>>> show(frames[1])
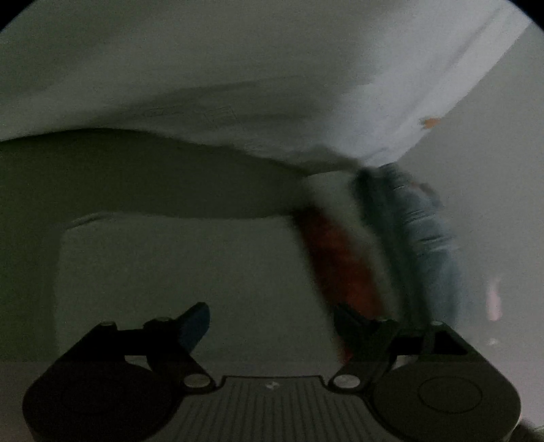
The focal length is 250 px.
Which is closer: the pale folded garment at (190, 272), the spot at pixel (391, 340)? the spot at pixel (391, 340)
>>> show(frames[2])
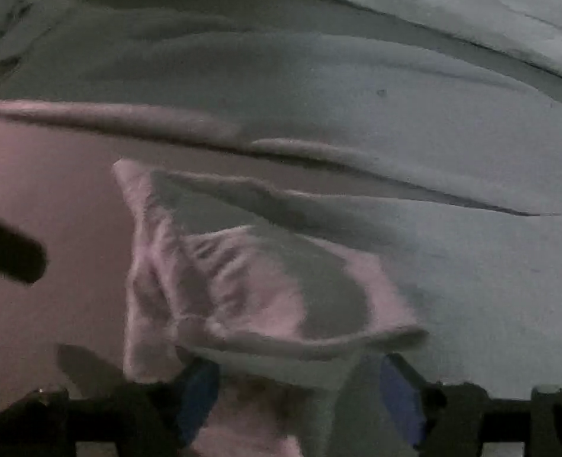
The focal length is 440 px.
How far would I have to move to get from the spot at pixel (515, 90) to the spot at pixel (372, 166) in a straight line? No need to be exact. 27 cm
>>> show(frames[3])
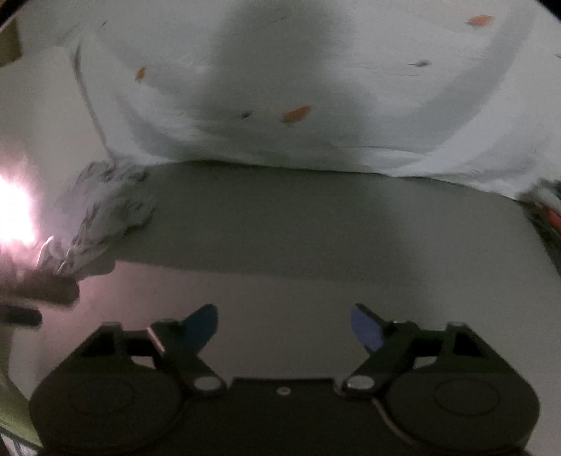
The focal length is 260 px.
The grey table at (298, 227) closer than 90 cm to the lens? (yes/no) yes
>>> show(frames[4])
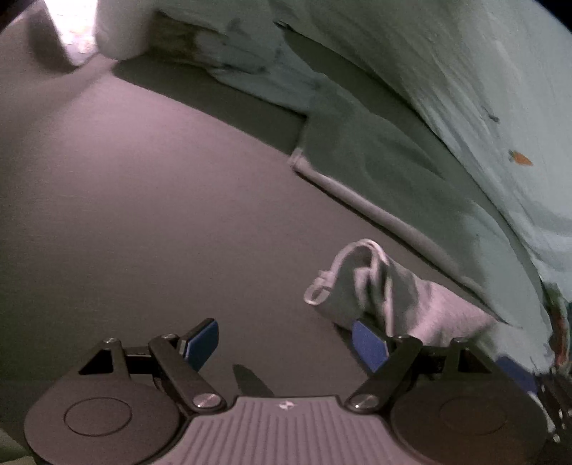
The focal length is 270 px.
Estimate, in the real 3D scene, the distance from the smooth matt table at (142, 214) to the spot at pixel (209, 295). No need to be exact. 9 cm
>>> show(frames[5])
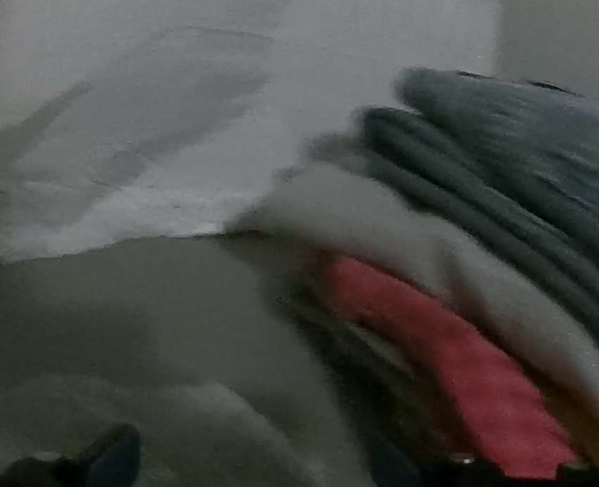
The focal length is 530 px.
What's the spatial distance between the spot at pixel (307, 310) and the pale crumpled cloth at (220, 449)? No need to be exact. 13 cm
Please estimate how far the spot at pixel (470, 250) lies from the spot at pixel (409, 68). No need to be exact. 23 cm
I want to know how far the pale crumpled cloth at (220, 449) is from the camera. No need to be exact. 21 cm
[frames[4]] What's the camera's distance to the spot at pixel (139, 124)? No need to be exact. 22 cm
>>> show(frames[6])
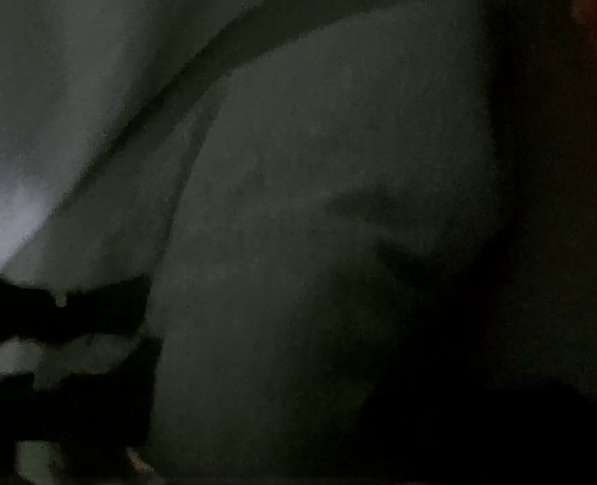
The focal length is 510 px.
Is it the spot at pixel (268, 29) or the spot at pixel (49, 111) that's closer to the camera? the spot at pixel (268, 29)
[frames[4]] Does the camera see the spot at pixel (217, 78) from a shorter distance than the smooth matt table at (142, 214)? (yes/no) no
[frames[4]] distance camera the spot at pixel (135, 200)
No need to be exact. 20 cm
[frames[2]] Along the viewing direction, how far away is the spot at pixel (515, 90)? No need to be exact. 44 cm
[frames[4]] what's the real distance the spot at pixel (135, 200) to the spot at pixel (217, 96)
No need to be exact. 18 cm
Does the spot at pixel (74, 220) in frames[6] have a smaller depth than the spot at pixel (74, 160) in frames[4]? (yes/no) no
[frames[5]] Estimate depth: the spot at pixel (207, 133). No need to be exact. 35 cm
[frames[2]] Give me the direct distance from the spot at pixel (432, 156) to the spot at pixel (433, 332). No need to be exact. 15 cm
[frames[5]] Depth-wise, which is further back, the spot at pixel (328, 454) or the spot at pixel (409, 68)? the spot at pixel (409, 68)
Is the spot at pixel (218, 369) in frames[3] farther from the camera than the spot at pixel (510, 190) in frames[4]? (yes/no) no
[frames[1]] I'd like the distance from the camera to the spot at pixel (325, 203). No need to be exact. 30 cm
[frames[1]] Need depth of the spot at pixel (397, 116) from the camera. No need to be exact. 39 cm
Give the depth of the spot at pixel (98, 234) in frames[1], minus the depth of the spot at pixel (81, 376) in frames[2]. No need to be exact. 5 cm
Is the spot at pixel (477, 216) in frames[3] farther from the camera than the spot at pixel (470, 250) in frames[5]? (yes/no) yes
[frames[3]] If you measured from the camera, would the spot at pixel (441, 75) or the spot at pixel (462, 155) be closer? the spot at pixel (441, 75)
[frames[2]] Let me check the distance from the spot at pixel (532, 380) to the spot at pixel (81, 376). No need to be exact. 24 cm
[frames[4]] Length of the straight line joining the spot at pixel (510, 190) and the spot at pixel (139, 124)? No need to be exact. 74 cm
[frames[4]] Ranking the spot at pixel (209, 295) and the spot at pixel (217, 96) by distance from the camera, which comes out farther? the spot at pixel (217, 96)
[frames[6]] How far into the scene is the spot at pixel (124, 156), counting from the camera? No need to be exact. 42 cm
